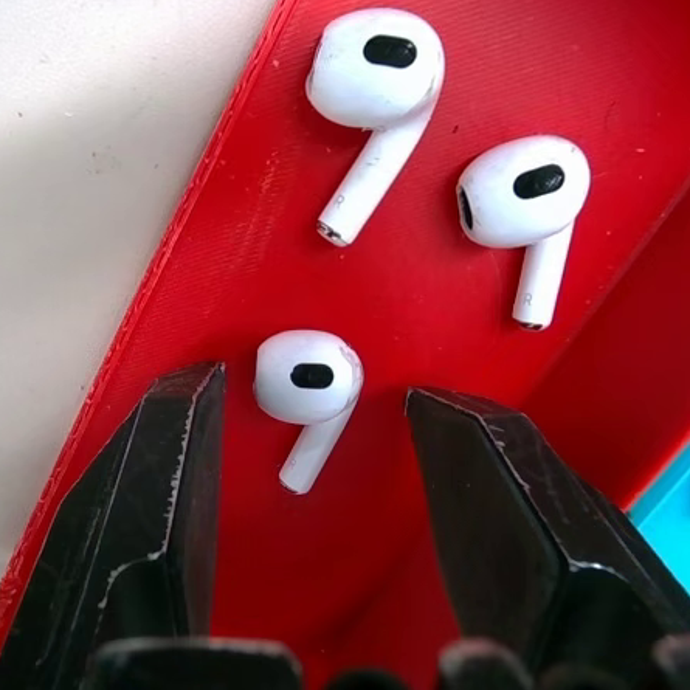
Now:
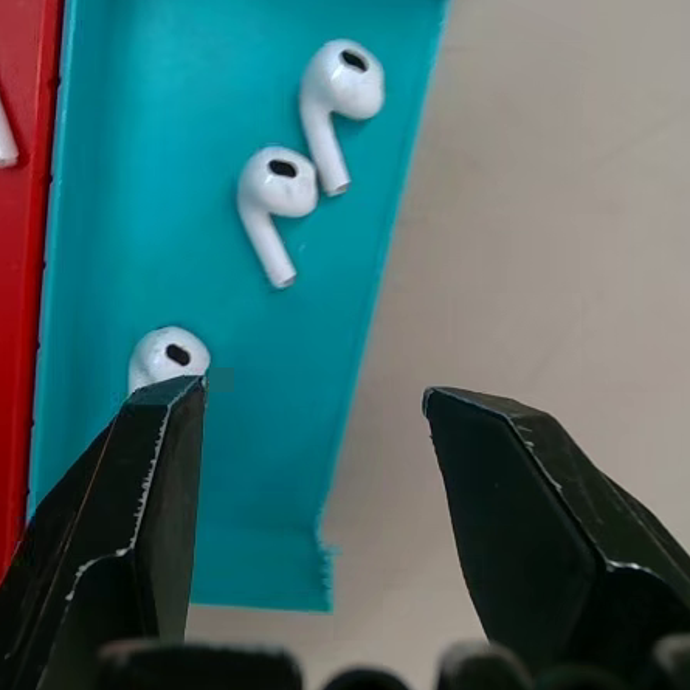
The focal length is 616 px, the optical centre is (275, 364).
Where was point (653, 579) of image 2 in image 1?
on the gripper
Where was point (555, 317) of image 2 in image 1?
out of view
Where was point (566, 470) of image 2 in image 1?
on the gripper
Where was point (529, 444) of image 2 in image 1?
on the gripper
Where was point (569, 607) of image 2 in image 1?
on the gripper
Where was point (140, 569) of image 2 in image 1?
on the gripper
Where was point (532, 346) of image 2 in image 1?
out of view
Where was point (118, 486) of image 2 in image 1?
on the gripper
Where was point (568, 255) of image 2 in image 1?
out of view
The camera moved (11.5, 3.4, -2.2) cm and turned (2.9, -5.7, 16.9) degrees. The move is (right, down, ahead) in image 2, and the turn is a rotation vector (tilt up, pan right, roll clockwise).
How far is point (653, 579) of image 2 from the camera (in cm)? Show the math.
Match in image 1: it moves with the camera, so can't triangulate
Depth ≈ 6.0 cm
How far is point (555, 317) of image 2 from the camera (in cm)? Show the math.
Match in image 1: out of view, so can't triangulate
Depth ≈ 15.2 cm
